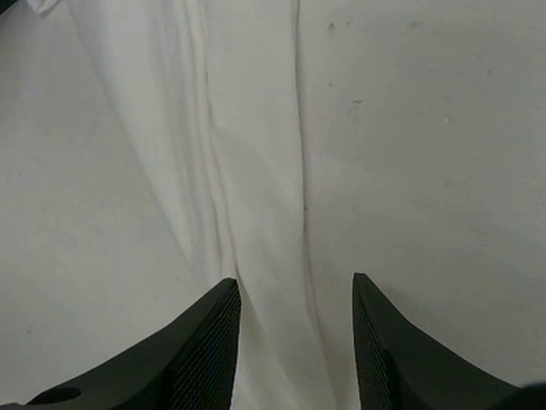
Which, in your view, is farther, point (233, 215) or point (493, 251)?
point (233, 215)

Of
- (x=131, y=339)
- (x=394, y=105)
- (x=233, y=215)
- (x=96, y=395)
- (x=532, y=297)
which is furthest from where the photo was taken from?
(x=131, y=339)

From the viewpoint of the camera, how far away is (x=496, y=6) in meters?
0.155

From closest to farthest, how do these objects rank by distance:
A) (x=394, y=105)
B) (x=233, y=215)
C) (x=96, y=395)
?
(x=96, y=395), (x=394, y=105), (x=233, y=215)

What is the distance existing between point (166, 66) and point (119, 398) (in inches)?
6.81

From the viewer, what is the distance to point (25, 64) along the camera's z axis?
0.906 ft

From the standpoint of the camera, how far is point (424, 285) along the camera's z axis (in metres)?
0.166

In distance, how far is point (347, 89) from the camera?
18.1cm

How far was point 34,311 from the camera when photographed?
0.889 feet

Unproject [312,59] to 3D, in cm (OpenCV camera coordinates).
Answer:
(1.4, -5.0, 18.8)

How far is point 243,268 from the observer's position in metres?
0.204

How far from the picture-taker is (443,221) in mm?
163

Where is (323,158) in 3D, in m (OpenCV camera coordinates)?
(0.017, -0.016, 0.186)

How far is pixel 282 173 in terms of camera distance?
19.4cm

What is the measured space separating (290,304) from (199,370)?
0.097 metres

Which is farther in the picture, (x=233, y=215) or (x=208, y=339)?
(x=233, y=215)

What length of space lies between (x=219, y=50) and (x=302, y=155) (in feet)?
0.180

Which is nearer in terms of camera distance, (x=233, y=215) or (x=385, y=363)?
(x=385, y=363)

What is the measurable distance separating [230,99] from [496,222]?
105mm

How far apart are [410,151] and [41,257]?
18.8 cm

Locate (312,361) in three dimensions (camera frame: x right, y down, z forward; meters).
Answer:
(0.014, 0.054, 0.187)

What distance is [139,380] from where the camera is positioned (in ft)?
0.269

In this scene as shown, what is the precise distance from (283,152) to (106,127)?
93 mm
